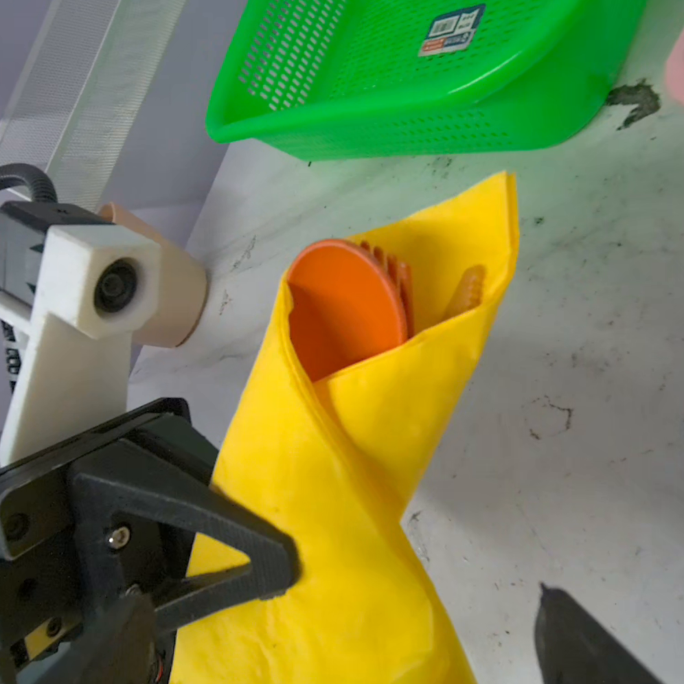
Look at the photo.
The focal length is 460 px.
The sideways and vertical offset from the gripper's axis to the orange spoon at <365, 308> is 9 mm right and 43 mm up.
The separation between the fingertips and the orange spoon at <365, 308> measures 66 mm.
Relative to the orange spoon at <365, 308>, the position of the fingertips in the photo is lower.
